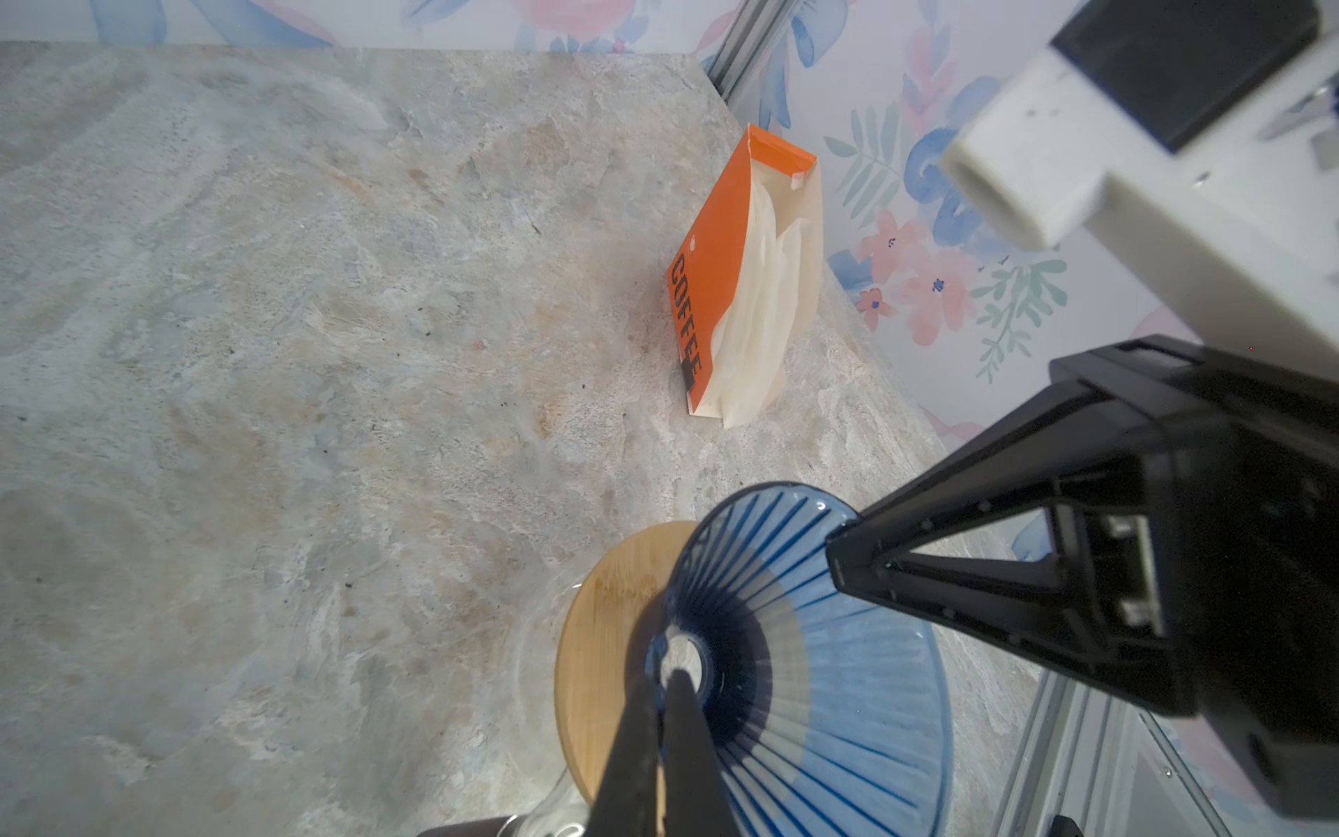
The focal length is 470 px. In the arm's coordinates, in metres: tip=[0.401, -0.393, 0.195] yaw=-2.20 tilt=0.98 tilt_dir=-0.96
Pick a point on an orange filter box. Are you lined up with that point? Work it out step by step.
Orange filter box: at (746, 268)
Spot straight below the gripper: (568, 687)
Error right in the picture ≈ 0.104 m
Error up in the picture ≈ 0.214 m
Picture right, in the arm's axes = (cos(yaw), sin(yaw)) = (cos(-2.20), sin(-2.20)) = (-0.589, -0.808)
Picture up, in the arm's axes = (-sin(yaw), cos(yaw)) = (0.808, -0.589)
Move = error right * picture right + error up * picture up = 0.104 * (-0.589, -0.808) + 0.214 * (0.808, -0.589) = (0.112, -0.210) m
Goal = tip + move = (0.401, -0.393) + (0.112, -0.210) = (0.513, -0.603) m
Length of the move = sqrt(0.112^2 + (-0.210)^2) = 0.238 m
Lined up (within 0.02 m)? 0.238 >= 0.02, so no
